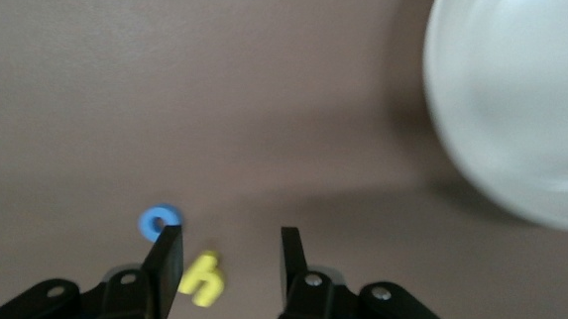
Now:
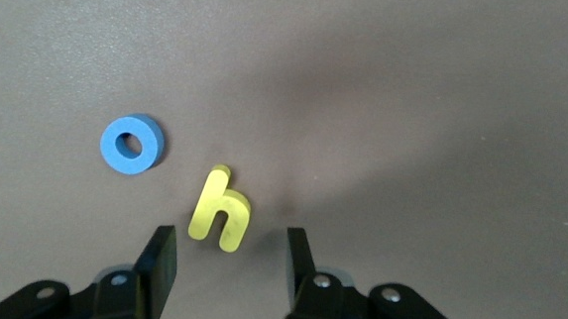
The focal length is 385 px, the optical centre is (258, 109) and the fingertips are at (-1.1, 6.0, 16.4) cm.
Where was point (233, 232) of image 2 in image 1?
[210, 296]
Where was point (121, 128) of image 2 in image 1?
[155, 214]
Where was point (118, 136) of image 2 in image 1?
[151, 218]
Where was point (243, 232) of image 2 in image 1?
[217, 297]
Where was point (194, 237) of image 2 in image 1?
[184, 292]
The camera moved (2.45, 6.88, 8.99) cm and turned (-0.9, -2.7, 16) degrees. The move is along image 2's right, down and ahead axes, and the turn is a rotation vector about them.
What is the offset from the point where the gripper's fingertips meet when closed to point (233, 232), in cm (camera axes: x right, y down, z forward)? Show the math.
Match in image 1: (210, 296)
Lens distortion: small
Without the rotation = (210, 296) rotated by (0.9, 2.7, -16) degrees = (280, 292)
Shift in y = 292 - 232 = 60 px
Pixels from centre = 292 - 109 = 183 px
Depth = (focal length × move down - pixels from centre × move ahead) / shift = (385 × 6.88 - 183 × 8.99) / 60 = (2648.8 - 1645.17) / 60 = 1003.63 / 60 = 16.7 cm
Right of the camera = (x - centre x) × depth / focal length = (233 - 258) × 16.7 / 385 = -1.1 cm
Down from the camera = (y - centre y) × depth / focal length = (232 - 109) × 16.7 / 385 = 5.3 cm
Offset = (right, down, depth) - fingertips = (-1.1, 5.3, 16.7) - (-1.1, 6.0, 16.4) = (0.0, -0.7, 0.3) cm
Between the fingers? yes
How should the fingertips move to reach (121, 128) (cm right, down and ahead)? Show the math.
Match in image 1: (155, 214)
Lens distortion: small
Without the rotation = (155, 214) rotated by (0.9, 2.7, -16) degrees = (206, 228)
Shift in y = 228 - 128 = 100 px
Pixels from centre = 228 - 109 = 119 px
Depth = (focal length × move down - pixels from centre × move ahead) / shift = (385 × 6.88 - 119 × 8.99) / 100 = (2648.8 - 1069.81) / 100 = 1578.99 / 100 = 15.8 cm
Right of the camera = (x - centre x) × depth / focal length = (121 - 258) × 15.8 / 385 = -5.6 cm
Down from the camera = (y - centre y) × depth / focal length = (128 - 109) × 15.8 / 385 = 0.8 cm
Offset = (right, down, depth) - fingertips = (-5.6, 0.8, 15.8) - (-1.1, 6.0, 16.4) = (-4.5, -5.2, -0.6) cm
Between the fingers? no
